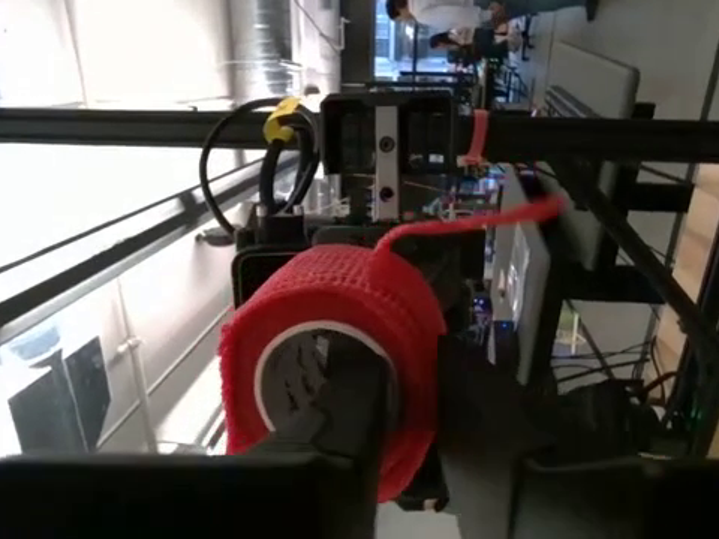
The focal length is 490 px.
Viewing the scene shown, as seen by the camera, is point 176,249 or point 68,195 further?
point 176,249

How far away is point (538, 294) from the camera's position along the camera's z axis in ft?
3.160

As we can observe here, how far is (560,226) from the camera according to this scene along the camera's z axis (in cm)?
103.5

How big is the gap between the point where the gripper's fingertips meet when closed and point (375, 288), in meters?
0.020

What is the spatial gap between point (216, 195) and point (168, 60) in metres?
1.391

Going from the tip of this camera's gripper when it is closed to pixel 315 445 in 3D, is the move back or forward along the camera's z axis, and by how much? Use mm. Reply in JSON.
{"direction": "back", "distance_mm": 50}

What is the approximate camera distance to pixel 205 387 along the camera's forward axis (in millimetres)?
3944

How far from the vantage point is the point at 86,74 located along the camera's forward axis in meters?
2.618

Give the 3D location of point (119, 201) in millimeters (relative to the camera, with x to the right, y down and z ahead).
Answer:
(-1345, -381, 2733)

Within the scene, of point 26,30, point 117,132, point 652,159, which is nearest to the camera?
point 652,159

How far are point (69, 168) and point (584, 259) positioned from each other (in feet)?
7.918

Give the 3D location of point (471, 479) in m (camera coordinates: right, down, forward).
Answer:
(0.019, 0.035, 0.080)

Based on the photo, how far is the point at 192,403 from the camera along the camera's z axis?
3.807 meters

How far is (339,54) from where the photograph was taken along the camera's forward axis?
183.39 inches

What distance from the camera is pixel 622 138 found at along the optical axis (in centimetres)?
46.6

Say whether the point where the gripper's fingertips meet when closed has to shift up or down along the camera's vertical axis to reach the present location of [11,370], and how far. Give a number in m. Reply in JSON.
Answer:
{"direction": "down", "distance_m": 0.349}

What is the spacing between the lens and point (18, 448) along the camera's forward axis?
5.772 ft

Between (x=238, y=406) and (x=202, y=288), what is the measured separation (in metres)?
4.062

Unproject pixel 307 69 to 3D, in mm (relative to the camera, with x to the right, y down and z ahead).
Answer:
(-478, -1849, 4502)

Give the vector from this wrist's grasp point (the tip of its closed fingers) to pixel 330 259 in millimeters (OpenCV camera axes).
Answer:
(-19, -22, 2)

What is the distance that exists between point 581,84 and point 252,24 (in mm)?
3734

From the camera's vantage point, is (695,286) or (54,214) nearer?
(695,286)

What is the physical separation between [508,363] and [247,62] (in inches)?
150.53

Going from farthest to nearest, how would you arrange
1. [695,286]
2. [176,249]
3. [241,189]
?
[176,249]
[241,189]
[695,286]

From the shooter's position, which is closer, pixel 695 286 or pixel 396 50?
pixel 695 286

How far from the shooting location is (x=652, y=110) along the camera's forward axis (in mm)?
786

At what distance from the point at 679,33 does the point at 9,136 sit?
115.10 inches
